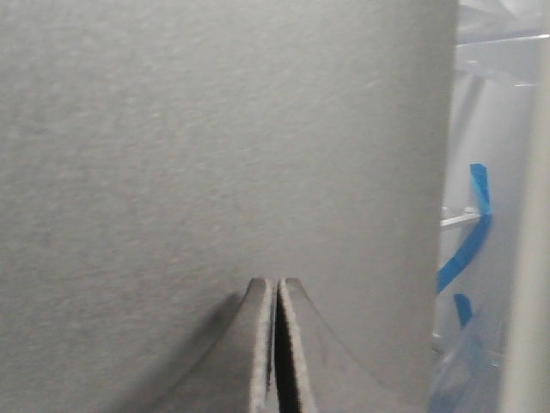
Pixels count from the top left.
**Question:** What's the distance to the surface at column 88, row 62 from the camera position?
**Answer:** The camera is separated from the surface at column 88, row 62 by 92 millimeters.

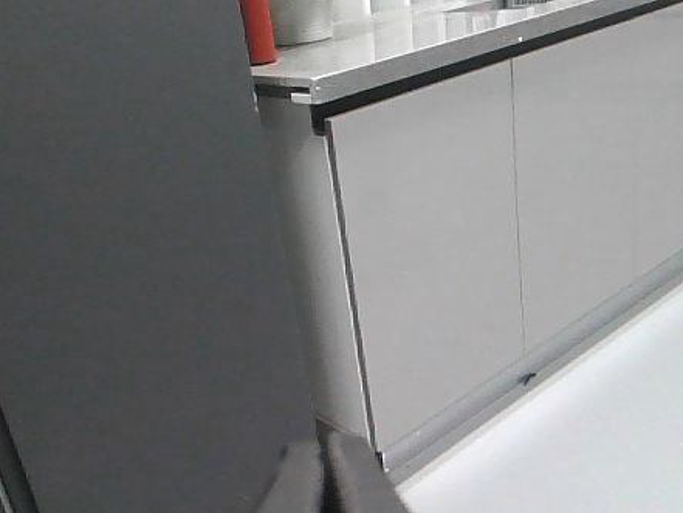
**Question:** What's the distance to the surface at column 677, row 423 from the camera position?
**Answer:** The camera is separated from the surface at column 677, row 423 by 1390 millimeters.

